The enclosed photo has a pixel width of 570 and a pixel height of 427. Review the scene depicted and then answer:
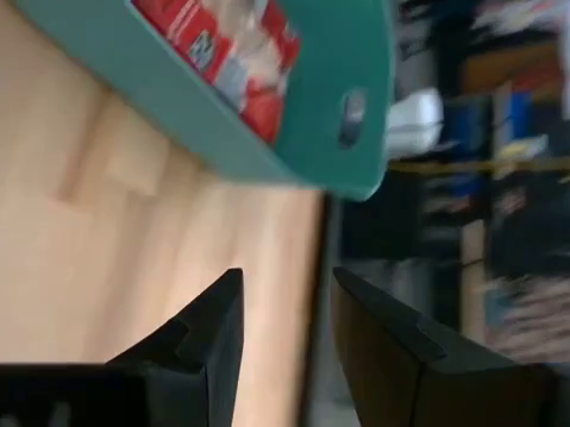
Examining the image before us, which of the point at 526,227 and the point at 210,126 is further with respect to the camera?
the point at 526,227

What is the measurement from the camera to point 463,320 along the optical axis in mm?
2382

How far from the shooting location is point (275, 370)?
1.279 feet

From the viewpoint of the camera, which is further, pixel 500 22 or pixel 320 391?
pixel 500 22

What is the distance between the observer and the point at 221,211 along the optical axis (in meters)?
0.322

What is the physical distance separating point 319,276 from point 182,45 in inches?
12.78

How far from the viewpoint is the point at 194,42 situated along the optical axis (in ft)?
0.725

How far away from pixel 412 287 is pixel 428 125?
104.4 cm

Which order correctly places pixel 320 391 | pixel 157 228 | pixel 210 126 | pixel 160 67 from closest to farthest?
pixel 160 67
pixel 210 126
pixel 157 228
pixel 320 391

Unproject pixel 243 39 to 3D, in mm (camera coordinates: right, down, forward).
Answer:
(-28, -115, 253)

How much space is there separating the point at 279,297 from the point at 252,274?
5.6 centimetres

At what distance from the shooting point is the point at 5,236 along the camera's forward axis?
0.174 meters

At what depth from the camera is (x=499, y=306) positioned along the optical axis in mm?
2587

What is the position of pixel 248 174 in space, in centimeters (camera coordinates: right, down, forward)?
(-2.8, -3.0, 28.9)

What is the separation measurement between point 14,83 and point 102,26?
56 millimetres

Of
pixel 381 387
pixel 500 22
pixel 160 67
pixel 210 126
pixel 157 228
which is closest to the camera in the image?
pixel 381 387

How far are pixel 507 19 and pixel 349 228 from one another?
3205 millimetres

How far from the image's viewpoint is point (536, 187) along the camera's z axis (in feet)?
8.426

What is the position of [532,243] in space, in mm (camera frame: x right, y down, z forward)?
(1616, 196, 2639)

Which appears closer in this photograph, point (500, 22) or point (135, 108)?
point (135, 108)

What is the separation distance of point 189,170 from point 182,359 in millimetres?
246

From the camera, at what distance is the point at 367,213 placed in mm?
2338

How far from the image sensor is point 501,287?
2729mm
